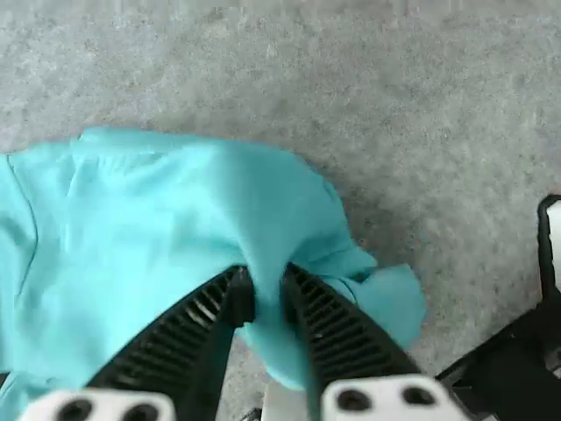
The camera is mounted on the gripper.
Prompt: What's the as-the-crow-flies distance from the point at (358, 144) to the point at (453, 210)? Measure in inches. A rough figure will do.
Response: 3 in.

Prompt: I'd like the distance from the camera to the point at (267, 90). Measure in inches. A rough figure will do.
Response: 10 in.

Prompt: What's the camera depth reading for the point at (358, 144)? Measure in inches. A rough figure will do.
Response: 10 in.

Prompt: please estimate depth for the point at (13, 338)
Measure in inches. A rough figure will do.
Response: 10 in.

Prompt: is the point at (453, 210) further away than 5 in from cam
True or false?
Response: True.

